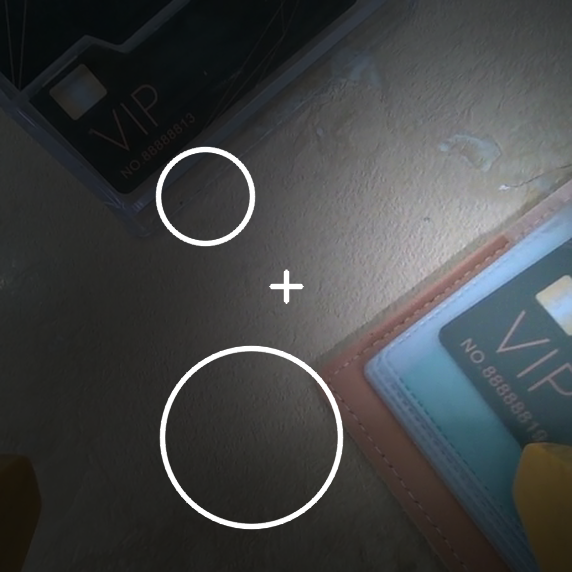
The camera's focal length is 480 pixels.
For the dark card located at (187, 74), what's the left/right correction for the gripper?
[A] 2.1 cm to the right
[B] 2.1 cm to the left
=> [B]
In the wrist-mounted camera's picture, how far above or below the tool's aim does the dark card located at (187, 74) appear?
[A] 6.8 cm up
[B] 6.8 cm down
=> [A]
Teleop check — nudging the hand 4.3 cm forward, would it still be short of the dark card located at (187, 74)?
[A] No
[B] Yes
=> [B]
